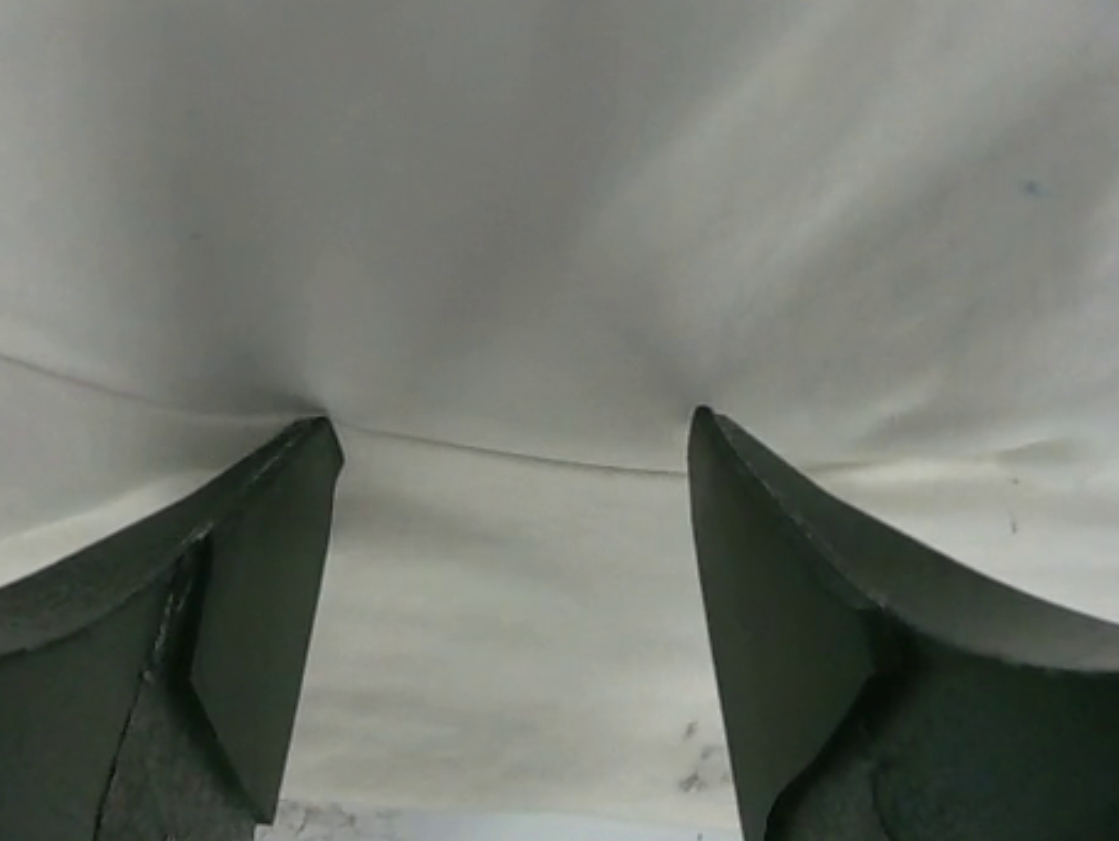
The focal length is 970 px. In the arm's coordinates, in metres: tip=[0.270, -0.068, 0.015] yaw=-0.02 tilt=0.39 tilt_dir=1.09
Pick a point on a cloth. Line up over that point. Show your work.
Cloth: pixel (496, 97)
Spot straight below the gripper: (495, 414)
Offset right in the image ≈ 0.001 m
Offset up in the image ≈ 0.053 m
Image right, in the arm's axes = (cos(yaw), sin(yaw)) = (cos(-0.02), sin(-0.02)) = (1.000, -0.020)
Image up, in the arm's axes = (-sin(yaw), cos(yaw)) = (0.020, 1.000)
Move = offset right × image right + offset up × image up = 0.001 × (1.000, -0.020) + 0.053 × (0.020, 1.000) = (0.002, 0.053) m
Goal = tip + move = (0.270, -0.068) + (0.002, 0.053) = (0.272, -0.015) m
Distance to move = √(0.002² + 0.053²) = 0.053 m
Lined up already (within 0.02 m)? 0.053 ≥ 0.02, so no
